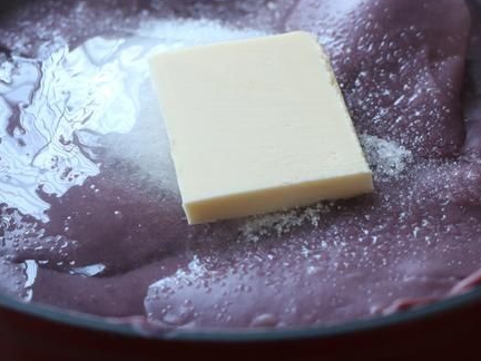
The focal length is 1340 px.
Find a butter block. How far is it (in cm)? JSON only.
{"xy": [257, 126], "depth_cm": 40.4}
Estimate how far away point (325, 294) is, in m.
0.37
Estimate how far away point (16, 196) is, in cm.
40.9
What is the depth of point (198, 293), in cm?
37.7
